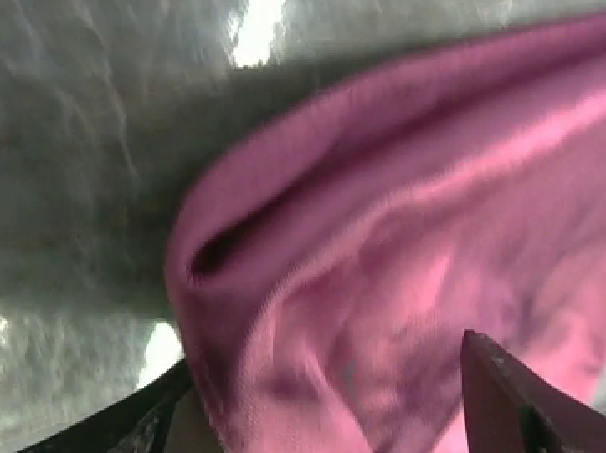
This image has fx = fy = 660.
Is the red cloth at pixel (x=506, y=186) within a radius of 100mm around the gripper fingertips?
Yes
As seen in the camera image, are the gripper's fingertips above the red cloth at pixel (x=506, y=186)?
No
